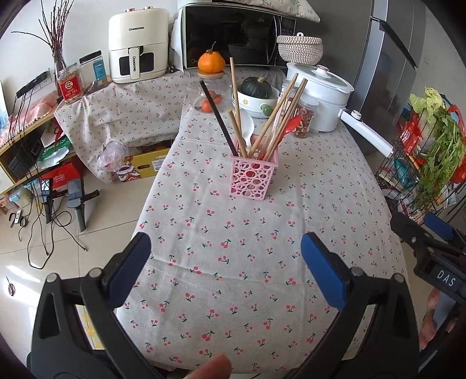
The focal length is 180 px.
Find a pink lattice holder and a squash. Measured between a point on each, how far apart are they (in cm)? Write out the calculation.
Pink lattice holder: pixel (251, 175), depth ≈ 29.8 cm
Squash: pixel (254, 87), depth ≈ 48.3 cm
Difference in the image plane ≈ 28.1 cm
Depth difference = 48.3 - 29.8 = 18.5 cm
Total distance = √(difference in the image plane² + depth difference²) = √(28.1² + 18.5²) = 33.6 cm
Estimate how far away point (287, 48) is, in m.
0.445
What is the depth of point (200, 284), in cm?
23.4
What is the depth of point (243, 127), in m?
0.303
